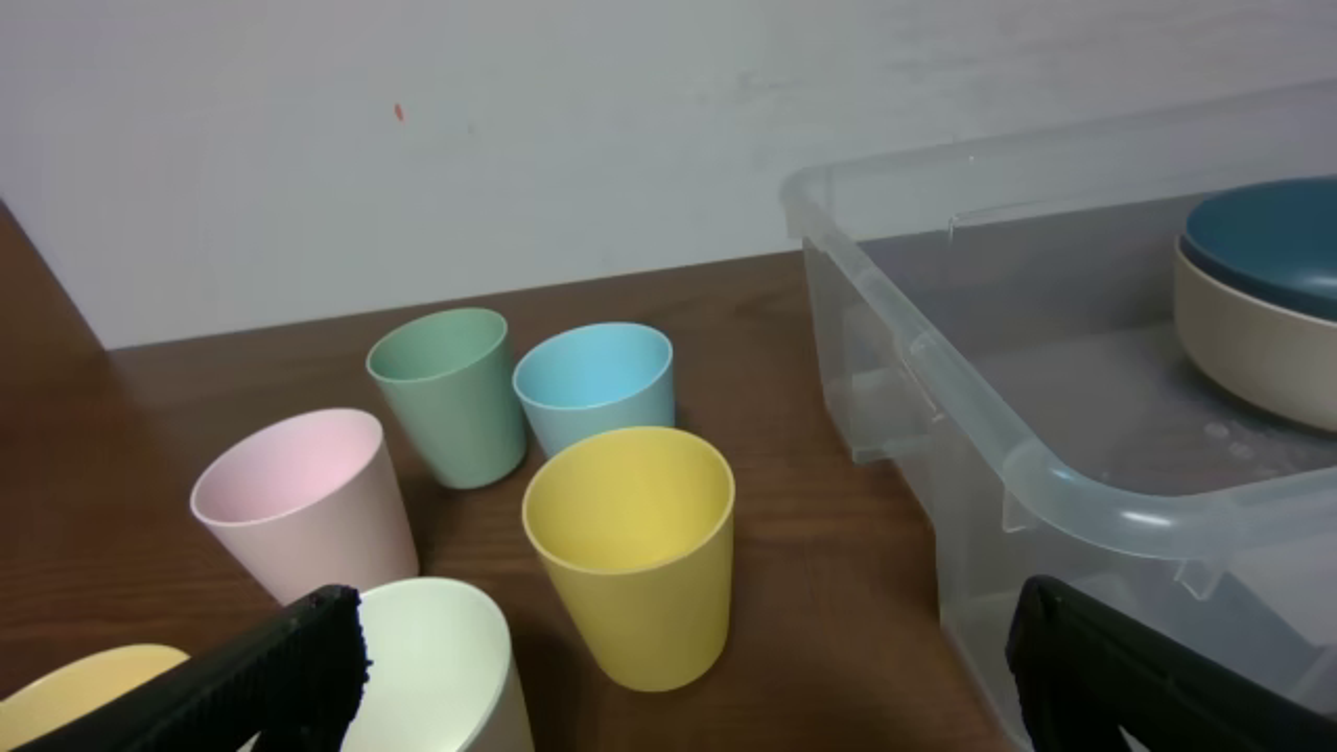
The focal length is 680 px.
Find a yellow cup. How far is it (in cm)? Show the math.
Position in the image: (629, 500)
Edge pixels: (595, 438), (713, 661)
Apparent size = sqrt((713 - 595)^2 + (661 - 438)^2) = 252 px
Real size ≈ 9.9 cm
Distance = focal length * real size / apparent size = 680 * 9.9 / 252 = 26.7 cm
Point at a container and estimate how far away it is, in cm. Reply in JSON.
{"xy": [991, 295], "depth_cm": 39.6}
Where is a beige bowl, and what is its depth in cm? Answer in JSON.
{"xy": [1260, 345], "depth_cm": 30.9}
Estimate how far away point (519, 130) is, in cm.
53.5
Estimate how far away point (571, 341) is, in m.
0.350
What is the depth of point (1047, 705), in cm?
7.6
